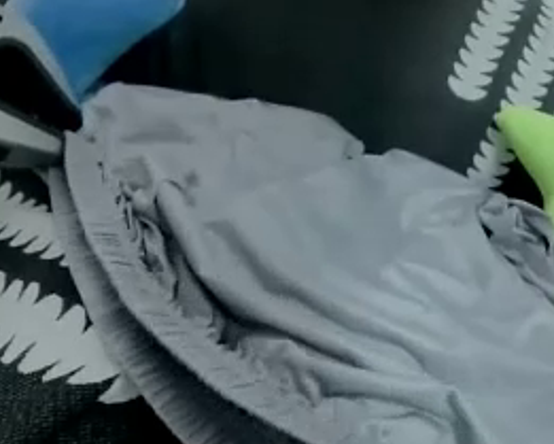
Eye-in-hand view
How far off is the shorts at pixel 361,298 from whoever took this picture? Answer: 169mm
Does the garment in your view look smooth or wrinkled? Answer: It looks wrinkled.
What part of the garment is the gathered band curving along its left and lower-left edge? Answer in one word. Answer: Waistband
For the log: distance between the spot at pixel 281,122 and the shorts at pixel 361,298? Answer: 261mm
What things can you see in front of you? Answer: I can see a grey garment on a dark surface with a white leaf pattern, plus a blue piece and a green piece at the edges.
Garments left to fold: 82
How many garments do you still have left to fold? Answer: I have 82 garments left to fold.
